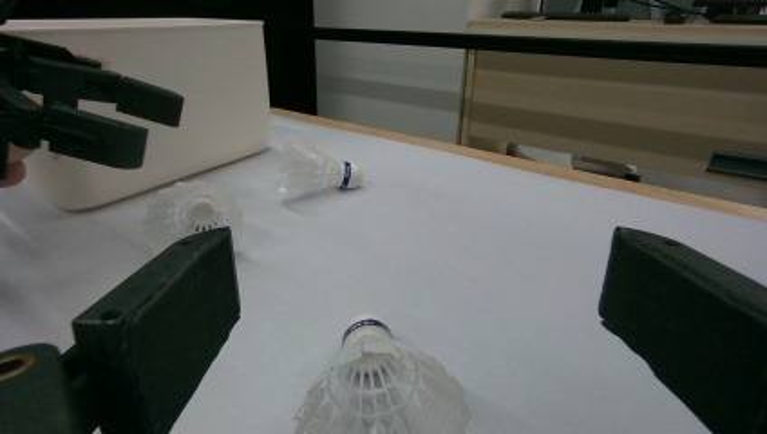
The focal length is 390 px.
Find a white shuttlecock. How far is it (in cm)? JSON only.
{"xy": [190, 210], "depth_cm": 27.2}
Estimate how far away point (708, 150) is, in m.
1.183
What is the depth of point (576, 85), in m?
1.320
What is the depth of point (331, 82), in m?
1.804
